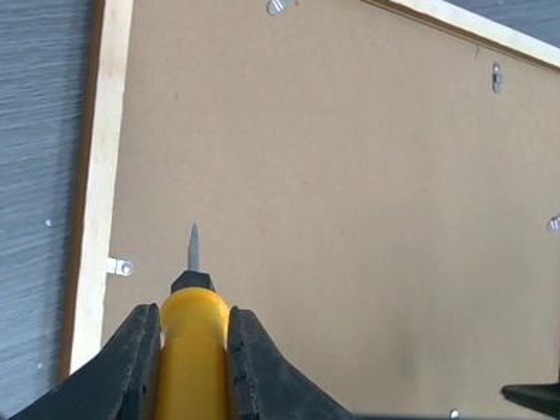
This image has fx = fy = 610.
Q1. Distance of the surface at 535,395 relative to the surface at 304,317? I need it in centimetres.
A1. Approx. 14.0 cm.

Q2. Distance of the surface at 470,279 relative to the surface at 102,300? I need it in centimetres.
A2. Approx. 29.5 cm.

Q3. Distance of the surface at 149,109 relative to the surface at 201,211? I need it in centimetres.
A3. Approx. 6.4 cm.

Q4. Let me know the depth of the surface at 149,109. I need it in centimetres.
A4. Approx. 33.3 cm.

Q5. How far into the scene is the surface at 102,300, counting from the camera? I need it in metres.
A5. Approx. 0.311 m.

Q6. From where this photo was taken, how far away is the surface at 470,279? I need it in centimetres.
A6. Approx. 48.7 cm.

